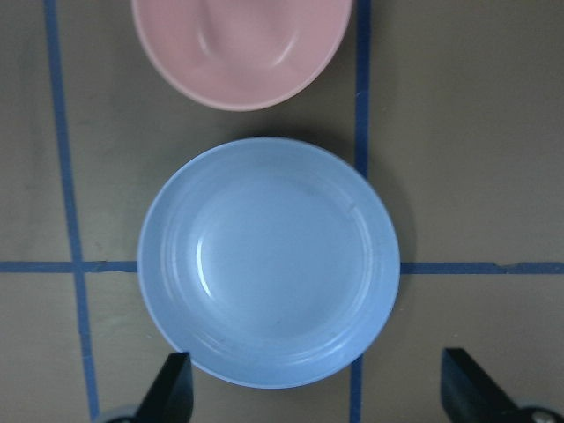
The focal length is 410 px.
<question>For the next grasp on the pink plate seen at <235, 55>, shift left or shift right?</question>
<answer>left</answer>
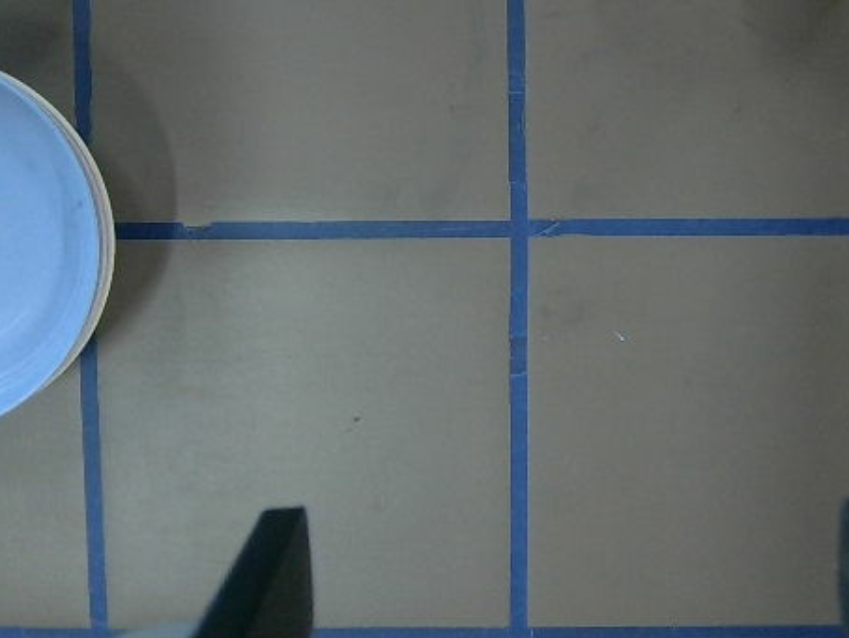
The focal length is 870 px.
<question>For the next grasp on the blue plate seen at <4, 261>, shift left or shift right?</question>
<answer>left</answer>
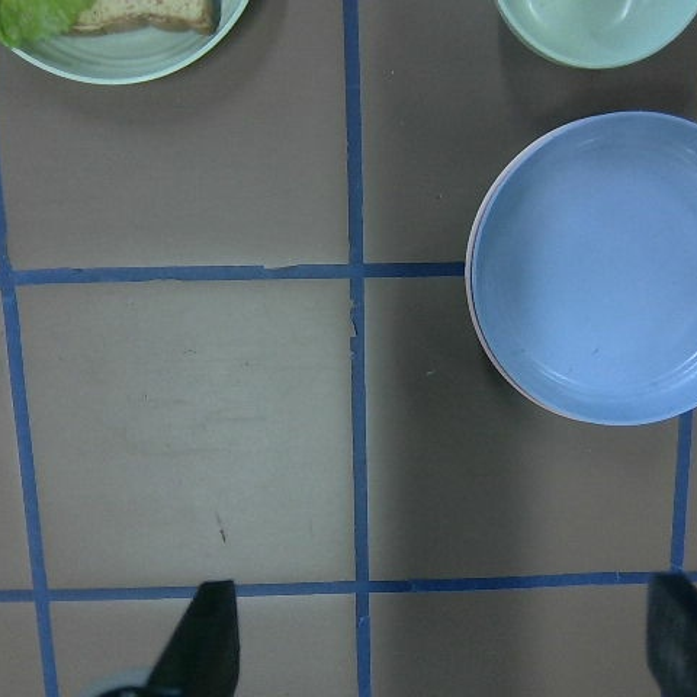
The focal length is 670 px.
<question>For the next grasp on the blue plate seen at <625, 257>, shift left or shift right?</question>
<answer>right</answer>
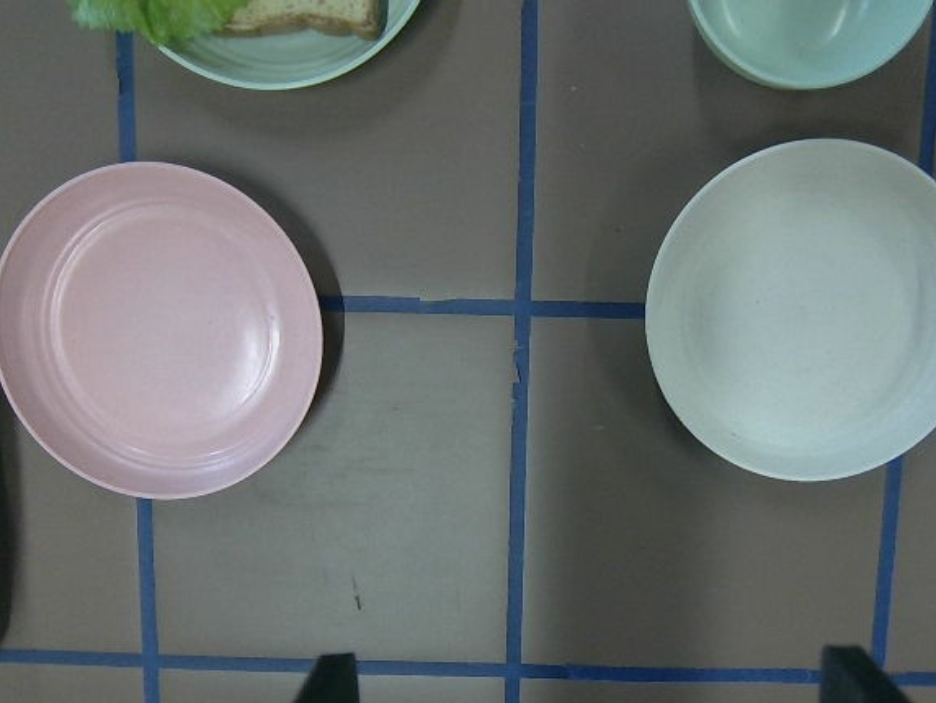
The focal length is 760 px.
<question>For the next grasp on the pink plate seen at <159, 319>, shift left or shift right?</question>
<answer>left</answer>
